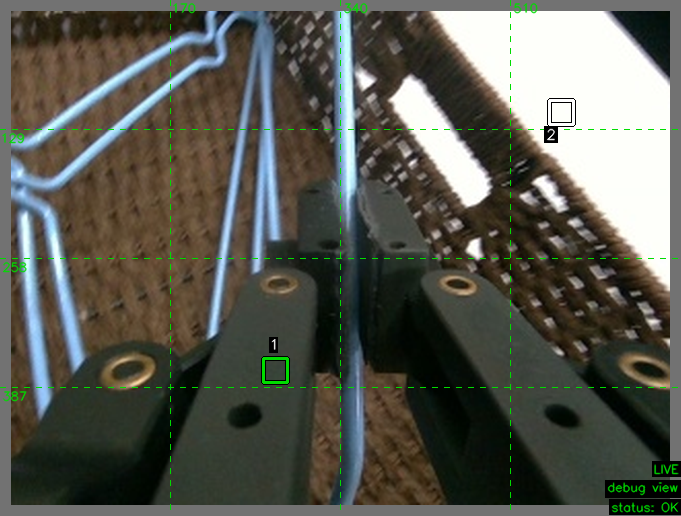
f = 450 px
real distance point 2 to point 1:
481 mm.
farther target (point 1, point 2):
Point 2.
